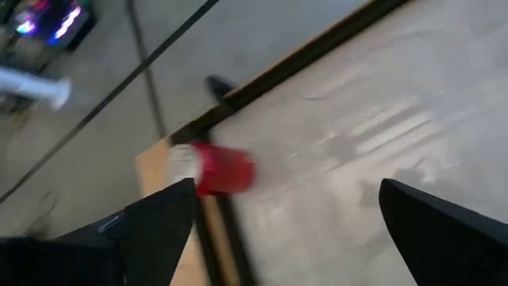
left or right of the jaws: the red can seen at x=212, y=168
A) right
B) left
B
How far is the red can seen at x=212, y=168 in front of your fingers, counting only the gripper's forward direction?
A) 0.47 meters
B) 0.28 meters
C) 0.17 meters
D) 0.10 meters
C
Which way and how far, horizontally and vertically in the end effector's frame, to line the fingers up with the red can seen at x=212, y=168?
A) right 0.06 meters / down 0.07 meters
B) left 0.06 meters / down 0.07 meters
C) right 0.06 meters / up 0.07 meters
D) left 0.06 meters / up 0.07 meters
B
